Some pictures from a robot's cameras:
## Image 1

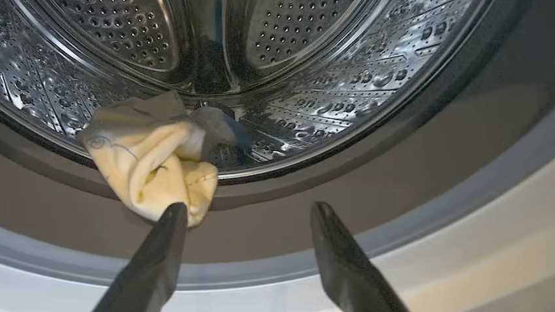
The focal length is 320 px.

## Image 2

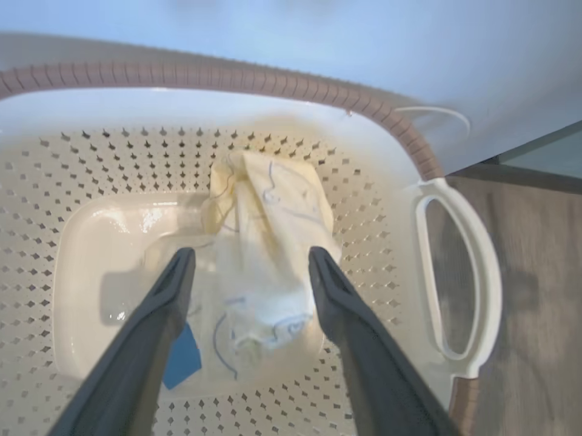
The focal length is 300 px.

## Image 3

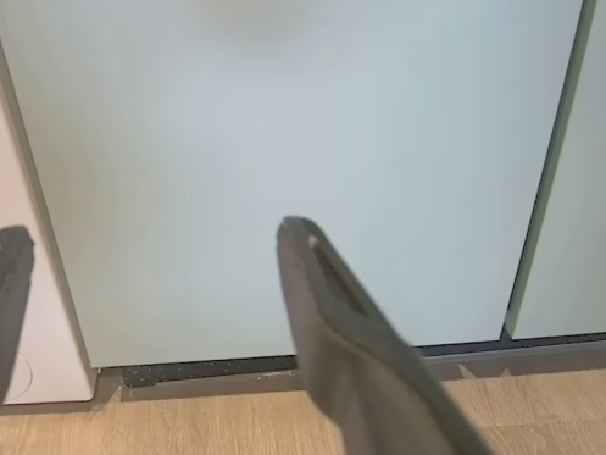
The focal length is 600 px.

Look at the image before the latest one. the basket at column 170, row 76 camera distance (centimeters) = 16.2
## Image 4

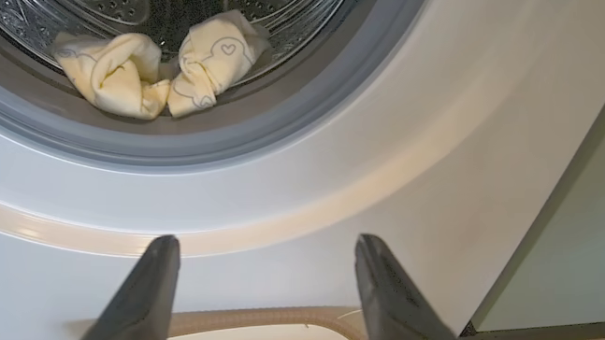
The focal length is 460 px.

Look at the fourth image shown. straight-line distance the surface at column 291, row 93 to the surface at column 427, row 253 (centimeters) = 19.3
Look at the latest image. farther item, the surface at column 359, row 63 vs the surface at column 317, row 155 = surface at column 317, row 155
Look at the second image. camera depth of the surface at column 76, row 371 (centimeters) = 22.4
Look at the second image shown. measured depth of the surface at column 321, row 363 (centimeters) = 22.2
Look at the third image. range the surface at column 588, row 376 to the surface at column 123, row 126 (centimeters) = 59.3
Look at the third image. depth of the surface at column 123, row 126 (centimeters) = 44.0
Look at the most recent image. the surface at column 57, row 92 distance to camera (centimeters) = 31.3
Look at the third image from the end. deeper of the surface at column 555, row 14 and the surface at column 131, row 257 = surface at column 131, row 257
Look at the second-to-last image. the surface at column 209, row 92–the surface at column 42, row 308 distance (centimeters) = 27.6
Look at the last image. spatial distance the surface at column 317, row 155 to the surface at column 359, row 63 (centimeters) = 7.7
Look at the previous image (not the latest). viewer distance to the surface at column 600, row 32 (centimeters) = 47.5
